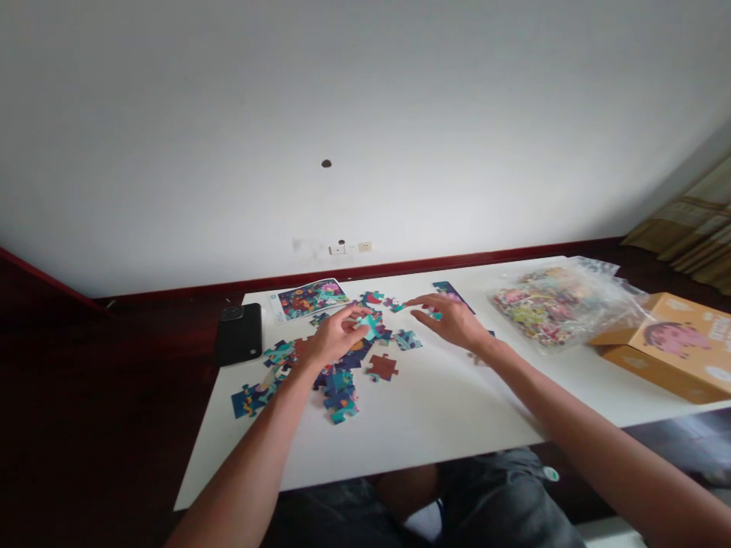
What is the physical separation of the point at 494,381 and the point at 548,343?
0.474ft

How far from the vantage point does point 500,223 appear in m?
1.45

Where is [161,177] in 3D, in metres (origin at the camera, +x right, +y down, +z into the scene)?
(-1.005, -0.627, 1.127)

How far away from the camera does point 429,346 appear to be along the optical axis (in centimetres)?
45.5

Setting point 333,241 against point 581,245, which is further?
point 581,245

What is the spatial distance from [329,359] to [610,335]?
0.49m

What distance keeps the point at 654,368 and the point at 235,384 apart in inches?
26.76

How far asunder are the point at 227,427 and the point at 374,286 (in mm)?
434

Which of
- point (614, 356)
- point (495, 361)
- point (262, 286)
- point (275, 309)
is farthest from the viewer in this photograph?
point (262, 286)

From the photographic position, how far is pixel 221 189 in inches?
46.49

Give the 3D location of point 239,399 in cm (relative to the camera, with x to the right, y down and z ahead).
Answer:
(-20.9, 27.6, 38.8)

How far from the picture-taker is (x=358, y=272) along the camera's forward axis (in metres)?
1.68

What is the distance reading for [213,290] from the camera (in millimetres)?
1911

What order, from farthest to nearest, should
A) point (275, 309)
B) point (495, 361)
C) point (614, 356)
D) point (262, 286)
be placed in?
1. point (262, 286)
2. point (275, 309)
3. point (614, 356)
4. point (495, 361)

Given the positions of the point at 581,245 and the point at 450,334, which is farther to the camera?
the point at 581,245

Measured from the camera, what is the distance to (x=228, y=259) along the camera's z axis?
147.6 centimetres

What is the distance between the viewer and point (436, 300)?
0.41 m

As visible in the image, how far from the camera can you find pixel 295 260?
152.2cm

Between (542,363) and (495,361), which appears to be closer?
(495,361)

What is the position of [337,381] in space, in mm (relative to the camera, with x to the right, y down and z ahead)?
(-47, 241, 401)

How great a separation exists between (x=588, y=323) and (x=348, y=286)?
19.27 inches

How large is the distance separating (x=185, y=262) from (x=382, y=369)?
162.1 cm

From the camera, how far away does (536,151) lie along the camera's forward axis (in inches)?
48.23
